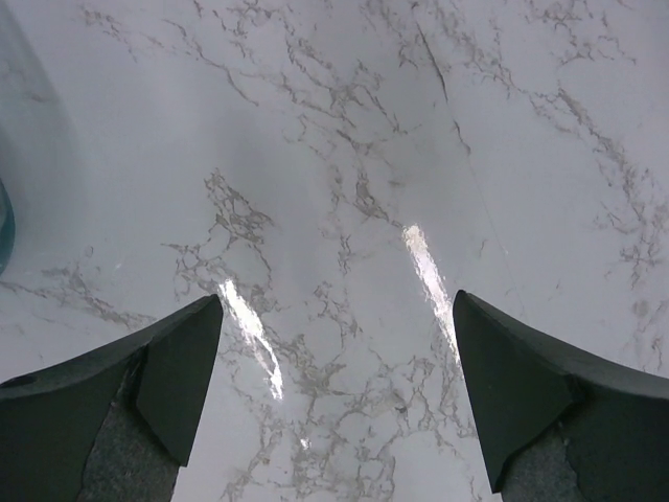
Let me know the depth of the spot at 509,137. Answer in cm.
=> roughly 26.4 cm
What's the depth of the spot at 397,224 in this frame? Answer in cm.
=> roughly 26.3 cm
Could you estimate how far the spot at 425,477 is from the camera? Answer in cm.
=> roughly 28.7 cm
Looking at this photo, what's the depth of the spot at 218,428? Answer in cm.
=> roughly 26.6 cm
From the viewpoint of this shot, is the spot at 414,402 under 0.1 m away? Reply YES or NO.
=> NO
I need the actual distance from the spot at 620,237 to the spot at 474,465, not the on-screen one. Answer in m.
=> roughly 0.190 m
